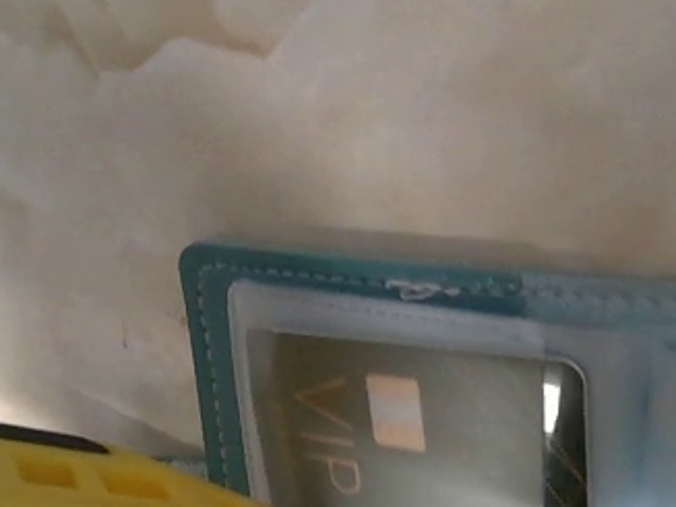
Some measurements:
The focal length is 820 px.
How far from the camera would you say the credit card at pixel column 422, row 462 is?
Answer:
Its depth is about 11.2cm.
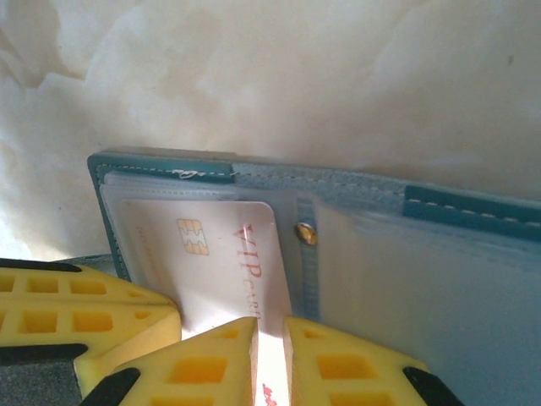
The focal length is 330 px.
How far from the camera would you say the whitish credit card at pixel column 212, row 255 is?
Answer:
Its depth is about 9.5cm.
